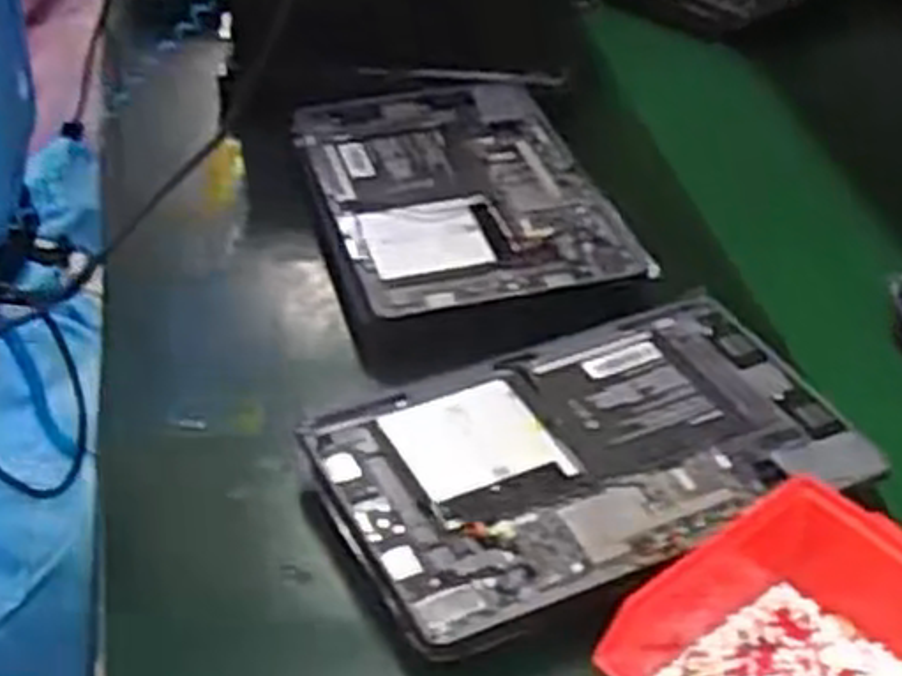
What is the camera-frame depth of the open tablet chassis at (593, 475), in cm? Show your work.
Opposite edges: (349, 554), (795, 368)
Actual size across the line of sight ≈ 24.3 cm
Size in pixels = √((795 - 349)² + (554 - 368)²) = 483 px
Focal length ≈ 1280 px
Depth = focal length × actual size / size in pixels = 1280 × 24.3 / 483 = 64.4 cm
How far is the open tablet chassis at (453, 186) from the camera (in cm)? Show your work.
Opposite edges: (331, 270), (626, 221)
Actual size across the line of sight ≈ 19.4 cm
Size in pixels = √((626 - 331)² + (270 - 221)²) = 299 px
Depth = focal length × actual size / size in pixels = 1280 × 19.4 / 299 = 83.1 cm
